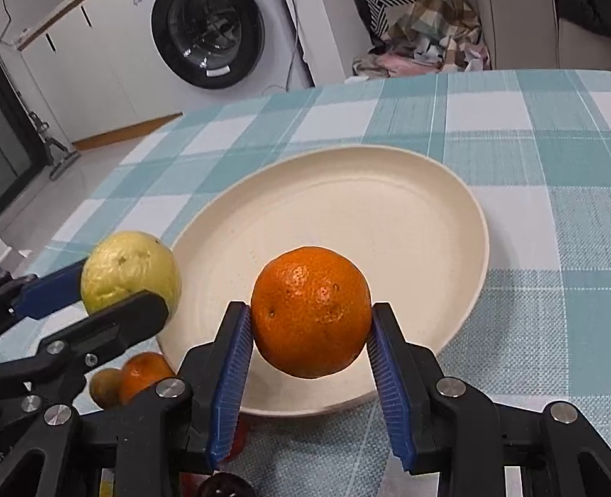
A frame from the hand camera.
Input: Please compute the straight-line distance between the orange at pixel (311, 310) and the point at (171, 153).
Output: About 400 millimetres
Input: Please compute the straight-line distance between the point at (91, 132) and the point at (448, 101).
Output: About 2215 millimetres
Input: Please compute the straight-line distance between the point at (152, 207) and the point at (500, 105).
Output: About 348 millimetres
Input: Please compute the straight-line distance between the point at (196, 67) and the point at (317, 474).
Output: About 1466 millimetres
